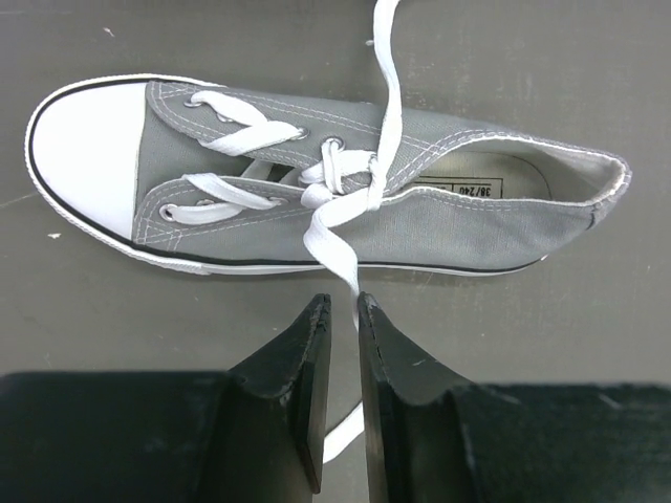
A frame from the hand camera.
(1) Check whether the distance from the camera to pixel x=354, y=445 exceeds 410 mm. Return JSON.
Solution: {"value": false}
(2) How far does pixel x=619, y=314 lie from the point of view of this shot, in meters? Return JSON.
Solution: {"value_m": 0.225}
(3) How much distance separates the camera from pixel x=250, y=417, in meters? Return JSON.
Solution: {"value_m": 0.044}
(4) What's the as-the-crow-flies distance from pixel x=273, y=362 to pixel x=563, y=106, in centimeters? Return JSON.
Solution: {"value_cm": 21.8}
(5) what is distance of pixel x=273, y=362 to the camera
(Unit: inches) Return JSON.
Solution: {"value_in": 3.4}
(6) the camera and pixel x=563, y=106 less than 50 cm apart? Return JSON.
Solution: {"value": true}
